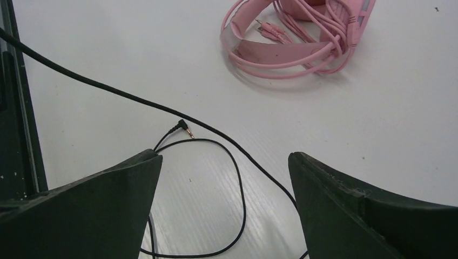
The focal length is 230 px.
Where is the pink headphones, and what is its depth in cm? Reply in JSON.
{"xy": [339, 16], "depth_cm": 27.2}
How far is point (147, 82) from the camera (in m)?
0.337
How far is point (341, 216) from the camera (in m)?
0.081
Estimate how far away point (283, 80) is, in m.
0.323
